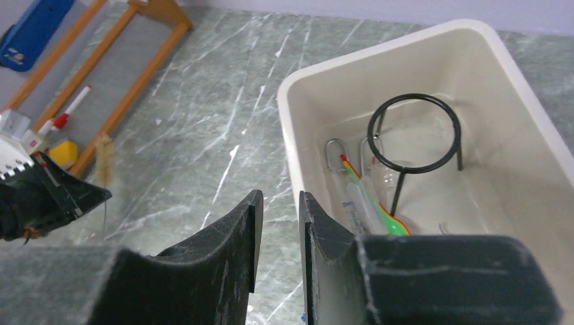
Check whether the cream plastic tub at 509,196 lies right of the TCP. Yes
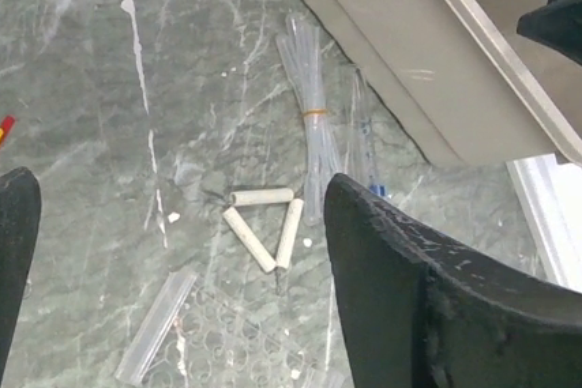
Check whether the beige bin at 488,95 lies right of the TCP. Yes
